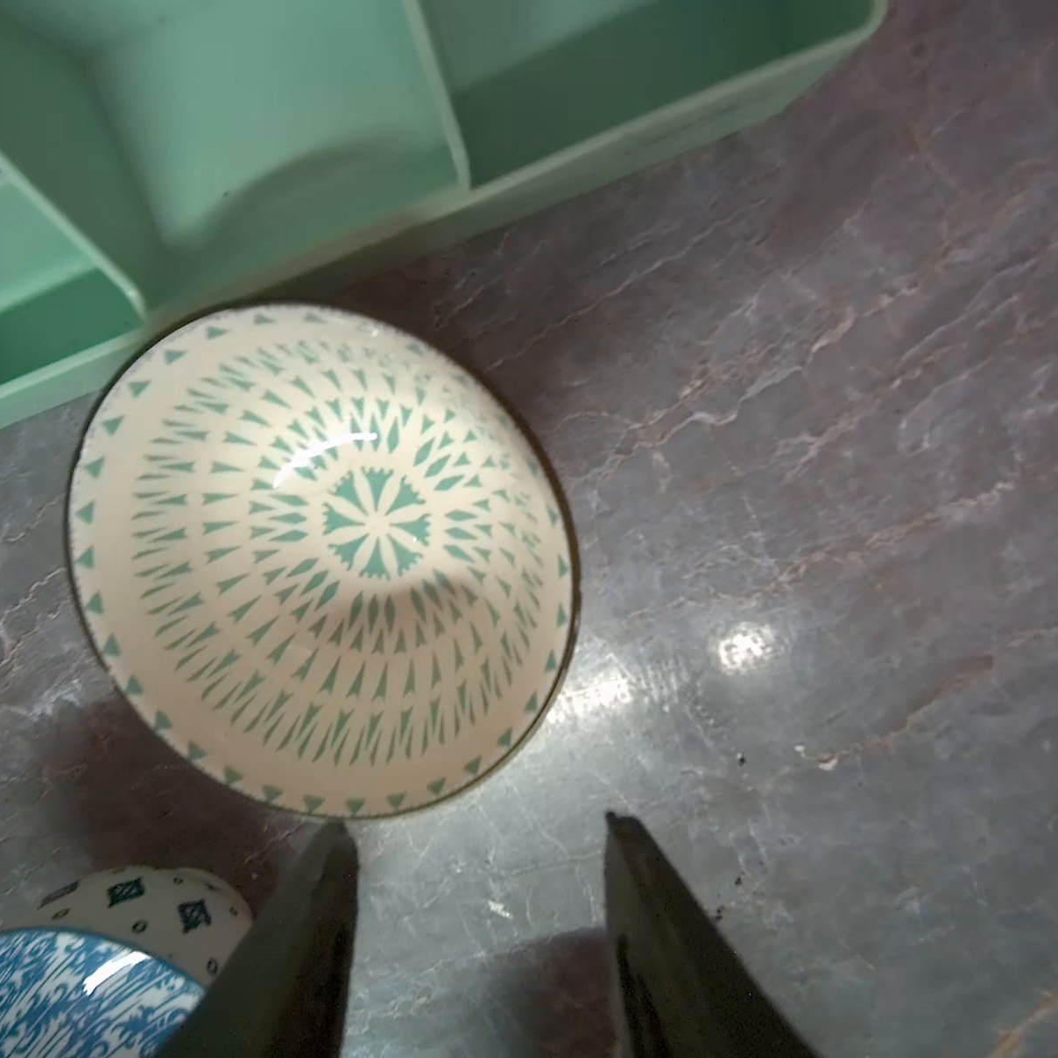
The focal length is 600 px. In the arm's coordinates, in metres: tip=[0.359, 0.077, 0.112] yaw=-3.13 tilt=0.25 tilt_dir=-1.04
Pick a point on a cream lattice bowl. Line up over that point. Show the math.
Cream lattice bowl: pixel (321, 534)
Where the gripper would land: (503, 679)
Error right in the image ≈ -0.061 m
Error up in the image ≈ 0.023 m
Image right, in the arm's axes = (cos(yaw), sin(yaw)) = (cos(-3.13), sin(-3.13)) = (-1.000, -0.012)
Image up, in the arm's axes = (-sin(yaw), cos(yaw)) = (0.012, -1.000)
Move = error right × image right + error up × image up = -0.061 × (-1.000, -0.012) + 0.023 × (0.012, -1.000) = (0.061, -0.022) m
Goal = tip + move = (0.359, 0.077) + (0.061, -0.022) = (0.420, 0.055) m
Length of the move = √(0.061² + (-0.022)²) = 0.065 m
Lined up before moving (within 0.02 m)? 0.065 ≥ 0.02, so no
